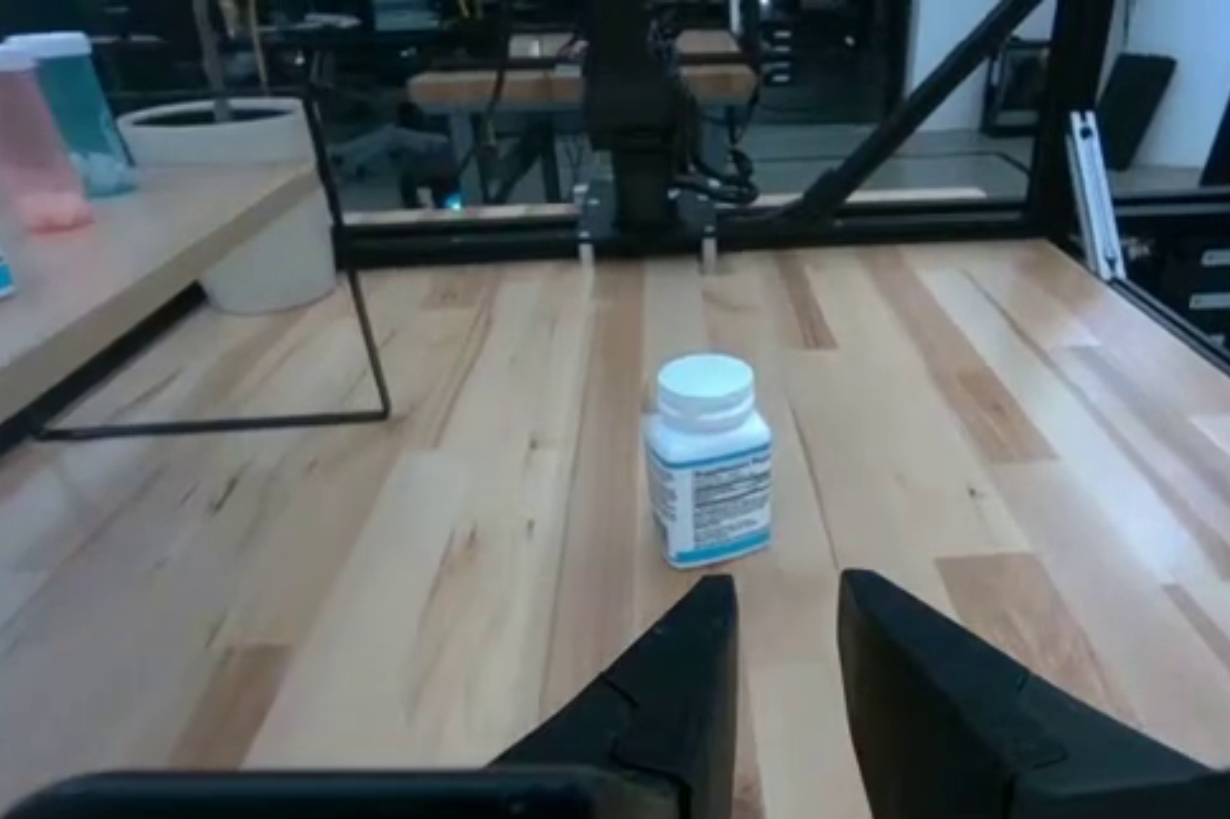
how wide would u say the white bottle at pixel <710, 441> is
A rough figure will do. 5 centimetres
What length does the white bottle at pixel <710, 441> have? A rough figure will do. 9 centimetres
